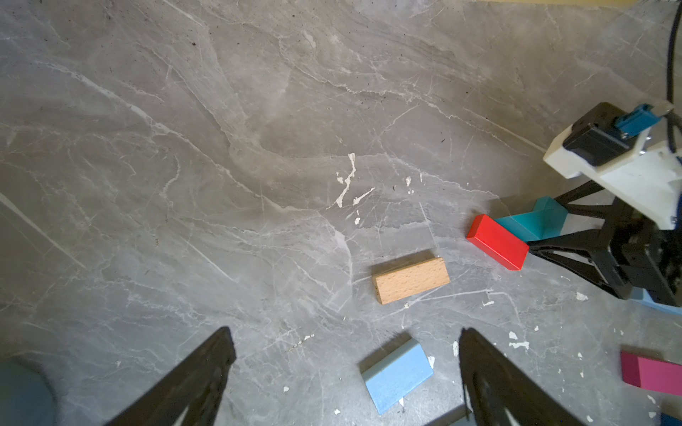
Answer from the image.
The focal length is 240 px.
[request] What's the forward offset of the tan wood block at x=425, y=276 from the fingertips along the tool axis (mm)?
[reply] 120 millimeters ahead.
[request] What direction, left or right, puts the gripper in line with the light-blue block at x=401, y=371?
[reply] Going by the photo, right.
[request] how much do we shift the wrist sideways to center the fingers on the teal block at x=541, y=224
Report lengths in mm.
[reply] It comes to 211 millimeters to the right.
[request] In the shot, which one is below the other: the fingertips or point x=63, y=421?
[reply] Point x=63, y=421 appears below the fingertips in the shot.
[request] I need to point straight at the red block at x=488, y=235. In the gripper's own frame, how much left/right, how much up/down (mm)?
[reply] The in-plane displacement from the gripper axis to the red block at x=488, y=235 amounts to 158 millimeters to the right and 52 millimeters down.
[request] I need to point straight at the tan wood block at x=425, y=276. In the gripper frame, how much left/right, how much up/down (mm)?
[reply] It's 83 millimeters to the right and 75 millimeters down in the gripper's frame.
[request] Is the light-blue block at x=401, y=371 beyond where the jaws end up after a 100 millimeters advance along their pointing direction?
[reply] no
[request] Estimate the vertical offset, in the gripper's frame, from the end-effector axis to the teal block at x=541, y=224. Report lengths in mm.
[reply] In the gripper's frame, the vertical correction needed to align with the teal block at x=541, y=224 is 40 millimeters down.
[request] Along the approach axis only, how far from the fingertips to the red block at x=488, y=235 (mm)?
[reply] 153 millimeters or so.
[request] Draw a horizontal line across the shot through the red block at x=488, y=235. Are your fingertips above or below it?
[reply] In the shot, the fingertips are below the red block at x=488, y=235.
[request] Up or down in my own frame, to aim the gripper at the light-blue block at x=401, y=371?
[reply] Move down.
